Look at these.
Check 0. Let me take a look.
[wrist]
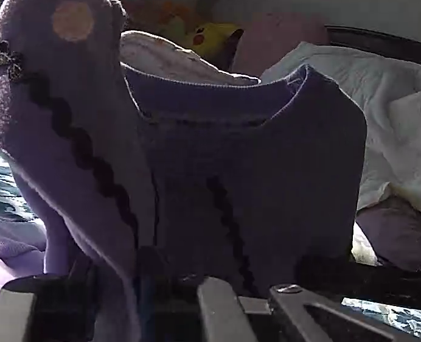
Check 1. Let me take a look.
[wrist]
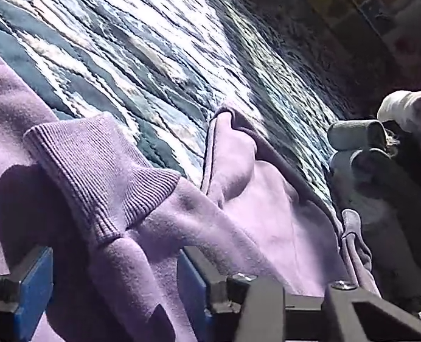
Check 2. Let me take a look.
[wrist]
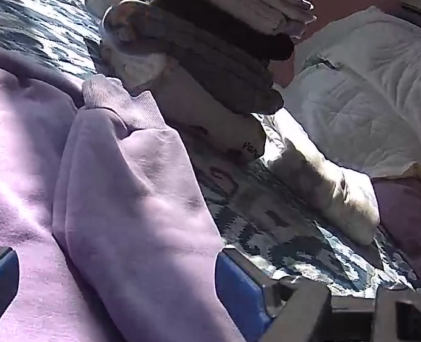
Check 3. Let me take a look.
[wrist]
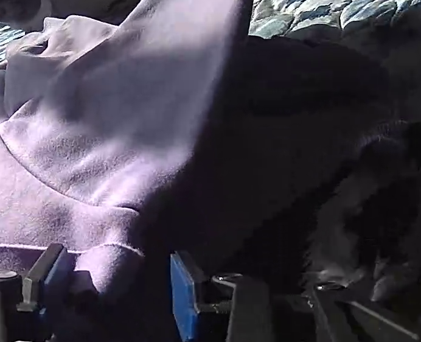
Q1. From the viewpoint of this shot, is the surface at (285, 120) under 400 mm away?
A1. Yes.

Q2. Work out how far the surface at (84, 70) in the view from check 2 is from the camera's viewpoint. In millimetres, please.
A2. 466 mm.

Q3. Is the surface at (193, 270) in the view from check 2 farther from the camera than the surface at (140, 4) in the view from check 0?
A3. No.

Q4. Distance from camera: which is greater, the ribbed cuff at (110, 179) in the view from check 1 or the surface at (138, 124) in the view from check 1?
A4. The surface at (138, 124) in the view from check 1.

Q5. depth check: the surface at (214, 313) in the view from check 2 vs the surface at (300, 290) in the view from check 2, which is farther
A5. The surface at (214, 313) in the view from check 2.

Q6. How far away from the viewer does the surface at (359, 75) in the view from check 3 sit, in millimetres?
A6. 211 mm.

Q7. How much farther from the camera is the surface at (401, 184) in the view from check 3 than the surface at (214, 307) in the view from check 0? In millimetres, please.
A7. 87 mm.

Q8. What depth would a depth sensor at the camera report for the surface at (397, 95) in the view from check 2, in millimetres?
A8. 1013 mm.

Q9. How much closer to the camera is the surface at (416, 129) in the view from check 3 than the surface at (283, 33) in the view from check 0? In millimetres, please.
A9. 1323 mm.

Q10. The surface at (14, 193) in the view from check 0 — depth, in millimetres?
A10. 452 mm.

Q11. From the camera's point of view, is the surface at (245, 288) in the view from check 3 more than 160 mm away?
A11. No.

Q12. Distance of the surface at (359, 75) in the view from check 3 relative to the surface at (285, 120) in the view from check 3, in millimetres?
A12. 45 mm.

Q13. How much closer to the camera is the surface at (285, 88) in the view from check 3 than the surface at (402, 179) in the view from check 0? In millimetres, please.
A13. 761 mm.

